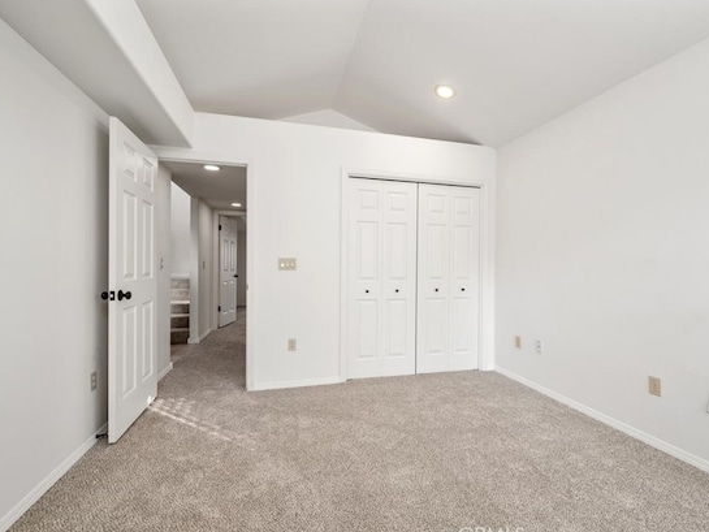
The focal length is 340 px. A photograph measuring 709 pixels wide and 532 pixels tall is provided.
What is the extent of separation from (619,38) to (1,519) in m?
3.75

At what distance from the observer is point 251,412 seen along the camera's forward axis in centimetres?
244

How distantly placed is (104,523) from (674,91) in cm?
355

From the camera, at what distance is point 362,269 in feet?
10.4

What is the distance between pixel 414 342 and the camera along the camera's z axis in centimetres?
332

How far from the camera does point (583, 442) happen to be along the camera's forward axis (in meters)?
2.00

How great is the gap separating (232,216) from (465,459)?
5.55 metres

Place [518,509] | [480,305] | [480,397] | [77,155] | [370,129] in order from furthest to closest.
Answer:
[370,129]
[480,305]
[480,397]
[77,155]
[518,509]

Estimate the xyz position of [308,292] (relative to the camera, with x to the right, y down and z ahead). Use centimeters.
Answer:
(-40, 23, 301)

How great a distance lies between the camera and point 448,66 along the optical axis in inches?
101

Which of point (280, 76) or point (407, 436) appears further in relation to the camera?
point (280, 76)

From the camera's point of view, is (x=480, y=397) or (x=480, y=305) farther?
(x=480, y=305)

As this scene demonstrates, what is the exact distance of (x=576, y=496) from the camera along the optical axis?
1.53 meters

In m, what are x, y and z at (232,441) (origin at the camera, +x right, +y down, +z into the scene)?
(-0.72, 1.05, 2.04)

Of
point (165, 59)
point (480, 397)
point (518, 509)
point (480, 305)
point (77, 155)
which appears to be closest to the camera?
point (518, 509)

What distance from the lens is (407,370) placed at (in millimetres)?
3287

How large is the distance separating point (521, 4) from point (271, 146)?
1998 millimetres

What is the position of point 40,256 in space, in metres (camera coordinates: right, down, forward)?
(-1.46, -0.04, 1.63)

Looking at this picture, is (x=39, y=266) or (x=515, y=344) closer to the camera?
(x=39, y=266)

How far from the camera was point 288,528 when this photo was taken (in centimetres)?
136

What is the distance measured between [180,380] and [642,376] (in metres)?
3.58

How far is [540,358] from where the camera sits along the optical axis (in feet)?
9.42

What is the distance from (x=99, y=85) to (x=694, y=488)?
365 cm
